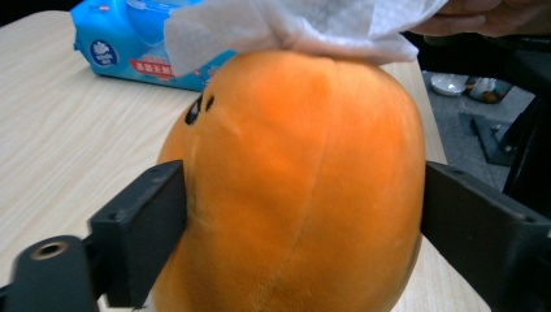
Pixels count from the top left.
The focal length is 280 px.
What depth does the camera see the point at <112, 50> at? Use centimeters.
The camera is 28.4 centimeters from the point at <112, 50>.
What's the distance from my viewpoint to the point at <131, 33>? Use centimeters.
Roughly 27.0 centimeters from the viewpoint.
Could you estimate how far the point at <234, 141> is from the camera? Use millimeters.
Depth: 73 millimeters.
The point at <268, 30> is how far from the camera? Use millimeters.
The point at <268, 30> sits about 79 millimeters away.
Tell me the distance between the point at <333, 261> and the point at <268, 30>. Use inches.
Straight line: 2.5 inches.
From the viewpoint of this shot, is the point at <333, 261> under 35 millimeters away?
No
